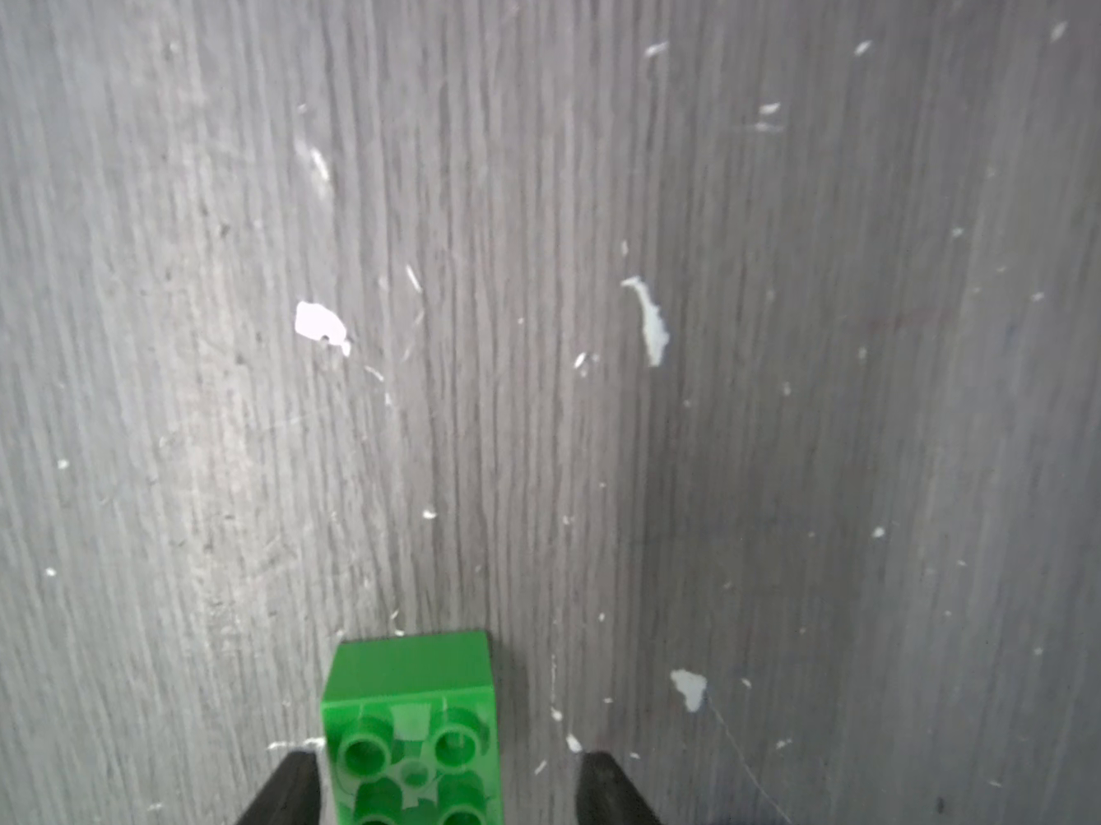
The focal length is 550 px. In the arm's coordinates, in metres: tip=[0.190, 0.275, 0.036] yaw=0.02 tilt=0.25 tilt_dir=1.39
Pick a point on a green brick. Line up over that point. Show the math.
Green brick: pixel (415, 752)
Going straight down, the gripper lands at: (471, 769)
Error right in the picture ~ -0.010 m
Error up in the picture ~ 0.002 m
Picture right, in the arm's axes = (cos(yaw), sin(yaw)) = (cos(0.02), sin(0.02)) = (1.000, 0.020)
Picture up, in the arm's axes = (-sin(yaw), cos(yaw)) = (-0.020, 1.000)
Move = error right * picture right + error up * picture up = -0.010 * (1.000, 0.020) + 0.002 * (-0.020, 1.000) = (-0.010, 0.002) m
New position = tip + move = (0.190, 0.275) + (-0.010, 0.002) = (0.180, 0.277) m
Distance to move = sqrt((-0.010)**2 + 0.002**2) = 0.010 m
Lined up before moving (within 0.02 m)? 0.010 < 0.02, so yes
